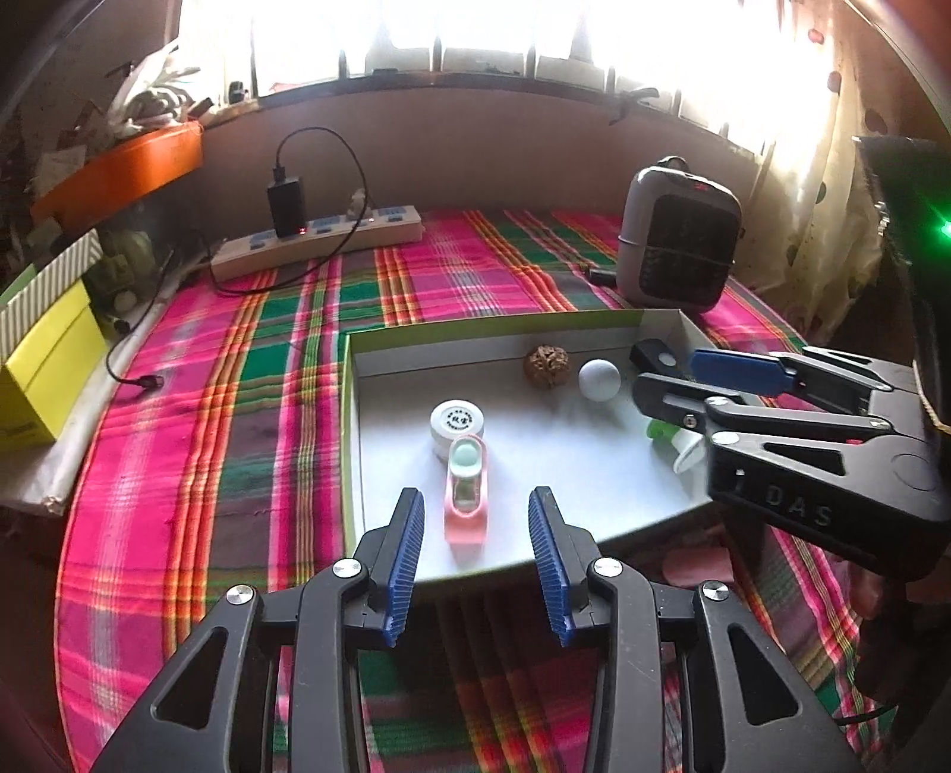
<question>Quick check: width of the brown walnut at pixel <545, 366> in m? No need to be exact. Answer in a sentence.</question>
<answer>For the brown walnut at pixel <545, 366>, the width is 0.03 meters.</answer>
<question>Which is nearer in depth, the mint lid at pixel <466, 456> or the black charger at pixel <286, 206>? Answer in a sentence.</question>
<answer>Looking at the mint lid at pixel <466, 456> and the black charger at pixel <286, 206>, the camera sits closer to the mint lid.</answer>
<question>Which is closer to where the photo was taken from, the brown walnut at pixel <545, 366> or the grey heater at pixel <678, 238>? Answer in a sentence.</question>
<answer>The brown walnut at pixel <545, 366> and the grey heater at pixel <678, 238> differ in depth, and the closer of them is the brown walnut.</answer>
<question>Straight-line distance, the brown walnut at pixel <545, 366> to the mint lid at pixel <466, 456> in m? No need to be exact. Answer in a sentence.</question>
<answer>Between the brown walnut at pixel <545, 366> and the mint lid at pixel <466, 456>, the distance is 0.08 meters.</answer>
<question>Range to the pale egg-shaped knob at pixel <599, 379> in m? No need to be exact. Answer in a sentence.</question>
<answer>From the lens, the pale egg-shaped knob at pixel <599, 379> is about 0.21 meters away.</answer>
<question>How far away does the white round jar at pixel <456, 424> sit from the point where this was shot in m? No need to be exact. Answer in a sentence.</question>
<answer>The distance between the lens and the white round jar at pixel <456, 424> is 0.18 meters.</answer>
